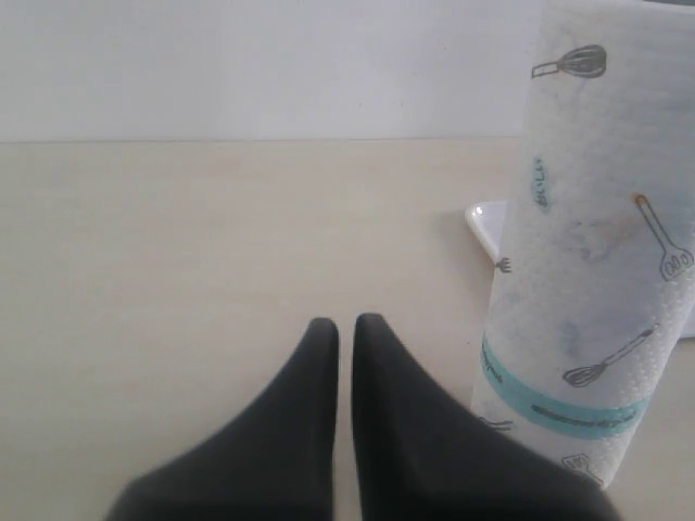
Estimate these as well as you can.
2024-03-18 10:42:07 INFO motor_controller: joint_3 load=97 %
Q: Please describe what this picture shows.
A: The picture shows a pale tabletop against a white background, with a patterned paper towel roll standing on the right in front of a white object, and two dark gripper fingers at the bottom.
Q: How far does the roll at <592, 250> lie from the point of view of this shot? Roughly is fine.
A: 0.20 m
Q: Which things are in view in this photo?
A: A paper towel roll, a partly hidden white object, a pale tabletop and two dark gripper fingers are in view.
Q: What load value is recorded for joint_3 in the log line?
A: 97 %
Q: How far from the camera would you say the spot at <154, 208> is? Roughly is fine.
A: 0.52 m
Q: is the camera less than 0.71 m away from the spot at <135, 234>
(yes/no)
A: yes
